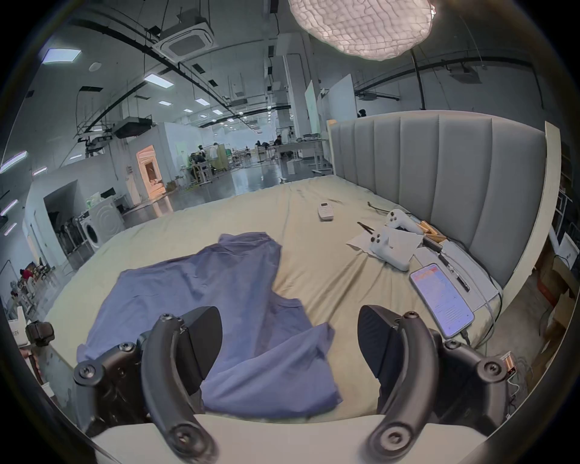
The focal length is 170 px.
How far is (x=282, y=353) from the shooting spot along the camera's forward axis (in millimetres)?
202

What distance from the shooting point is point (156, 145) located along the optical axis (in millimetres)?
5111

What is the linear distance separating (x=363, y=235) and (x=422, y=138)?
35.6 cm

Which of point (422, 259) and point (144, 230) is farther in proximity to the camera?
point (144, 230)

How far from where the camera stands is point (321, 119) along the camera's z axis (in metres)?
3.28

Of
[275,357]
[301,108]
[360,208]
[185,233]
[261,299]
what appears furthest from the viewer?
[301,108]

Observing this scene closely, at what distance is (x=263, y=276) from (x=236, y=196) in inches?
32.21

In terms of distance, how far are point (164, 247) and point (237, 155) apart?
710.2 cm

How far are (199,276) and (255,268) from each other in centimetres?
15.6

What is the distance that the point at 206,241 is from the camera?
1.883 feet

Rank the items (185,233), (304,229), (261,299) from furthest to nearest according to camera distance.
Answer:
(185,233), (304,229), (261,299)

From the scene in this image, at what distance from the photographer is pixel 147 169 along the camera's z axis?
5372 mm

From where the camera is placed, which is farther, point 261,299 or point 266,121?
point 266,121

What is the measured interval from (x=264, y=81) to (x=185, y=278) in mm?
8569

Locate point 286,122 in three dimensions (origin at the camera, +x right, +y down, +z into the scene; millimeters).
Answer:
(-161, -4696, 6419)

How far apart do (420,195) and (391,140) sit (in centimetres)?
22.6

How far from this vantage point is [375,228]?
47.9cm

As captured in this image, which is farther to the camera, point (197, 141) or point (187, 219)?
point (197, 141)

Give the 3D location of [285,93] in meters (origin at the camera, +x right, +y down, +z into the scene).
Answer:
(-0.225, -5.936, 5.788)

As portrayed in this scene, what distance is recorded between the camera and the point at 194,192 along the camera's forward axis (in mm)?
4455

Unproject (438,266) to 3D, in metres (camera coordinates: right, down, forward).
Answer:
(0.334, 0.078, 0.287)

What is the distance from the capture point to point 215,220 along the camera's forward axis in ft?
2.46

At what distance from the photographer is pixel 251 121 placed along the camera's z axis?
6348 millimetres
